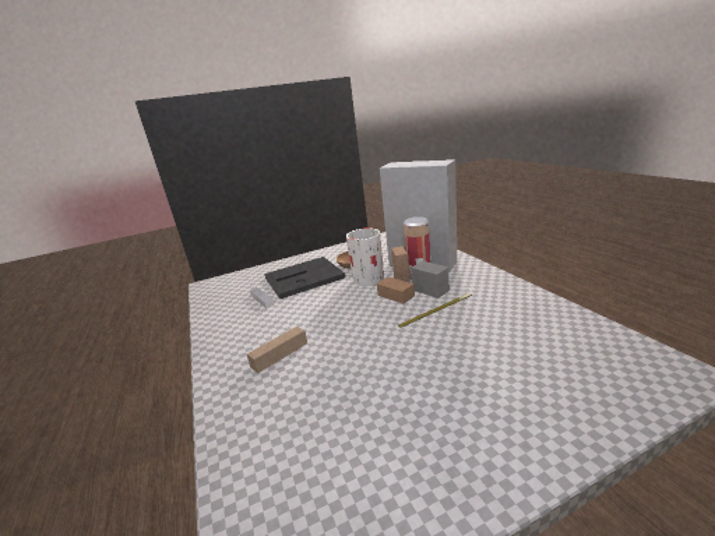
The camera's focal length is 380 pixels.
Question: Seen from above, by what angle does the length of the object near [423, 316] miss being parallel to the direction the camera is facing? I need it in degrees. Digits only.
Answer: 63

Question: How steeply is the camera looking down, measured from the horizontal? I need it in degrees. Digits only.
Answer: 24

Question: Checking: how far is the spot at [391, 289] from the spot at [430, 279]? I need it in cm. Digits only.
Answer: 8

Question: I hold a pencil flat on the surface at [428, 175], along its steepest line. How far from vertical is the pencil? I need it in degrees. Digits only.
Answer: 0

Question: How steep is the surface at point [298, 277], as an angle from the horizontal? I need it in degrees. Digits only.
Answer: 0

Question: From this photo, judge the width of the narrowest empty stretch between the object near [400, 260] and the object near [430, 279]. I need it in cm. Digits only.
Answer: 2

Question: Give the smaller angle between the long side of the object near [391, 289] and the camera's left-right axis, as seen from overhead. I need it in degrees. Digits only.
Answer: 44

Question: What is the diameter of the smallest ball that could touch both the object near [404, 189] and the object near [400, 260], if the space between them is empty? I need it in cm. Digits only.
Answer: 5

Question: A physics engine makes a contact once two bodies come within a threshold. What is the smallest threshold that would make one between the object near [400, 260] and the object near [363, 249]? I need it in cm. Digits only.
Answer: 2

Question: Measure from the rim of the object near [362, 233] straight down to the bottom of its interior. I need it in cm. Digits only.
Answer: 11

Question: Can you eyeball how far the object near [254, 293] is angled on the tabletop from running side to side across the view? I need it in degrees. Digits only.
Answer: 53

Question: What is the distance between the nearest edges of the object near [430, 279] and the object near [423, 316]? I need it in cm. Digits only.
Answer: 3

